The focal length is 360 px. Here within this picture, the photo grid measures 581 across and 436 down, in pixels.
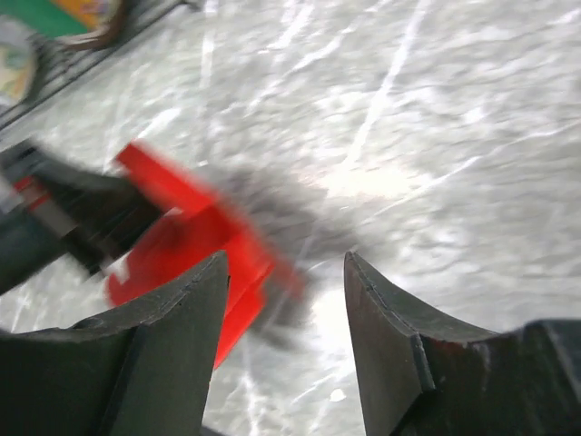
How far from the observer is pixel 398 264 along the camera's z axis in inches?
10.42

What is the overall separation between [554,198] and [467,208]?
5.0 cm

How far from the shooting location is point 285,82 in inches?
12.44

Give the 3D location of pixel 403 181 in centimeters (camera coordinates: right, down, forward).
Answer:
(7.9, -2.6, 26.5)

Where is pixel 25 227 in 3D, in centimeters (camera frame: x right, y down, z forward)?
(-18.2, 0.8, 23.6)

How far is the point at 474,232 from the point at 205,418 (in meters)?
0.298

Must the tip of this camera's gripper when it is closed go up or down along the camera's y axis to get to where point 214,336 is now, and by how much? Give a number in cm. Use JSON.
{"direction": "down", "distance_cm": 2.3}

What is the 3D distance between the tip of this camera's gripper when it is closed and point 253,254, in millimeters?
101

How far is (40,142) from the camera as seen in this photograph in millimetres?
499

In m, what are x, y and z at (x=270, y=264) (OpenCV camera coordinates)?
(-0.019, 0.036, 0.265)

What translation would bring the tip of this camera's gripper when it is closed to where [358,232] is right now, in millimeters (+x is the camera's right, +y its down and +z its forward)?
(53, -5, 131)

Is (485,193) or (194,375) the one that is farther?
(485,193)

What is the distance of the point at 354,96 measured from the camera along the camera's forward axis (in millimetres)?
286

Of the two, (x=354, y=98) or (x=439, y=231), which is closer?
(x=439, y=231)

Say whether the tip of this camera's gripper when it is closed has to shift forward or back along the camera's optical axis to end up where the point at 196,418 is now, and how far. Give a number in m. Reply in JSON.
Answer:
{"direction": "back", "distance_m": 0.046}

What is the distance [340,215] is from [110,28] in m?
0.337

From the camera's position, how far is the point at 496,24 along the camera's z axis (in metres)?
0.241

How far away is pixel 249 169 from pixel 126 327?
10.55 inches

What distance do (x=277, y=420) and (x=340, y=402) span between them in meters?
0.065

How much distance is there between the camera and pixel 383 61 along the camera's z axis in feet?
0.905

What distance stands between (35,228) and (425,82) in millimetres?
291

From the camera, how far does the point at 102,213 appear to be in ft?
0.908

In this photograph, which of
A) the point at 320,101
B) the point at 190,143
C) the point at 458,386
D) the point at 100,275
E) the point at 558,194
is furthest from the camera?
the point at 190,143

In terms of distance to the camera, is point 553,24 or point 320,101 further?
point 320,101

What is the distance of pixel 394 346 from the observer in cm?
6.9

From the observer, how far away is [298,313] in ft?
0.989

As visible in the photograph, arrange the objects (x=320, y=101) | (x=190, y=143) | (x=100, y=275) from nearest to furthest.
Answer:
(x=100, y=275), (x=320, y=101), (x=190, y=143)
